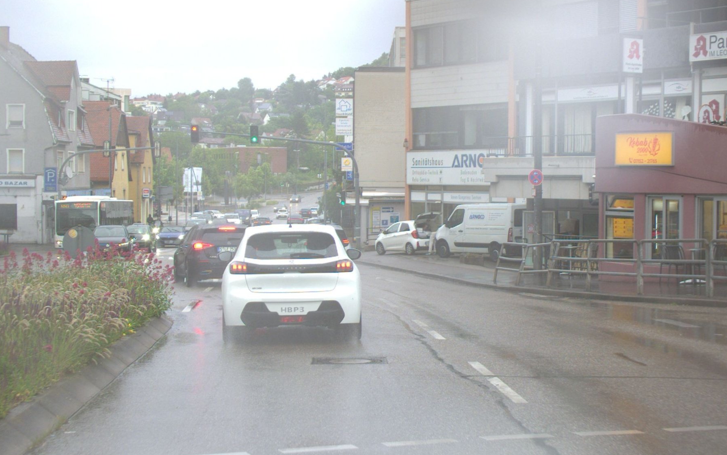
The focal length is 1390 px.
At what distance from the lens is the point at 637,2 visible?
172ft

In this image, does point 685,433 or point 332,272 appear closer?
point 685,433

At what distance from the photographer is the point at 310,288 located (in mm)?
15936

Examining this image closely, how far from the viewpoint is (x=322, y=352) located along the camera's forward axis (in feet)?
52.7

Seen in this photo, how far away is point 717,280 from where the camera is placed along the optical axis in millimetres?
23787

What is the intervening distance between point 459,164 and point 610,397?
49.8 metres

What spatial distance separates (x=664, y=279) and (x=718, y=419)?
14592mm

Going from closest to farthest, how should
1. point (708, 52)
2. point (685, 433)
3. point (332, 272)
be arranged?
point (685, 433), point (332, 272), point (708, 52)

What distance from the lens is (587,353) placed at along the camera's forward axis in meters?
16.0

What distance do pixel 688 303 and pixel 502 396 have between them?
12347 millimetres

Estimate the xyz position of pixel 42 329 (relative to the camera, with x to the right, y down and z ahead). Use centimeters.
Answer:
(-287, 90, 1243)

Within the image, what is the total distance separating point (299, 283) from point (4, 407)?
718 centimetres

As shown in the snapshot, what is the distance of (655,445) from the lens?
9.64 m

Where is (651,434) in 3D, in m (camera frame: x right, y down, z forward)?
(2.09, 1.49, 10.11)

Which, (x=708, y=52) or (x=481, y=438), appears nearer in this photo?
(x=481, y=438)

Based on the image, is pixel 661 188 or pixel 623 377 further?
pixel 661 188

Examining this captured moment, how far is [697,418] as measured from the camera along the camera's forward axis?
36.0ft

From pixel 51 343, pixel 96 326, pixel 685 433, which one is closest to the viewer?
pixel 685 433

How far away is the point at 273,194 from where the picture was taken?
15.9m

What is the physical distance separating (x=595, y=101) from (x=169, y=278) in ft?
96.8

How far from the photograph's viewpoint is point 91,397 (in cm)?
1174

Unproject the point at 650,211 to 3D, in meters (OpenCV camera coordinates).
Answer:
(6.17, -0.35, 29.91)

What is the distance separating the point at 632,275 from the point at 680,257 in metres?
1.58
